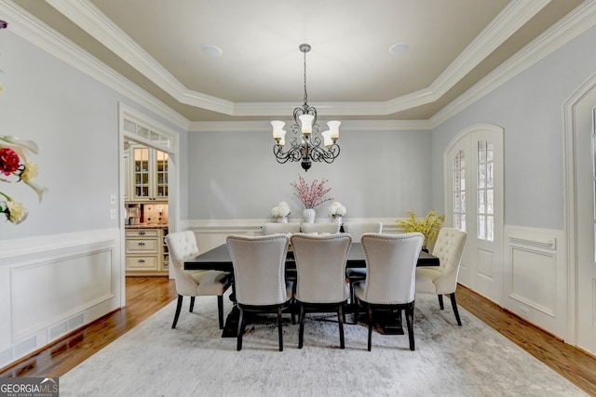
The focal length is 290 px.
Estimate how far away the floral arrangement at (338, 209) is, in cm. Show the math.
Opposite edges: (328, 209), (346, 209)
True size ≈ 30.3 cm
Size in the image = 346 − 328 = 18 px
Depth = focal length × true size ÷ size in the image = 290 × 30.3 ÷ 18 = 488.2 cm
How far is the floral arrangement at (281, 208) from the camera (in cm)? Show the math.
Opposite edges: (271, 210), (291, 210)
True size ≈ 32.9 cm
Size in the image = 291 − 271 = 20 px
Depth = focal length × true size ÷ size in the image = 290 × 32.9 ÷ 20 = 477.1 cm
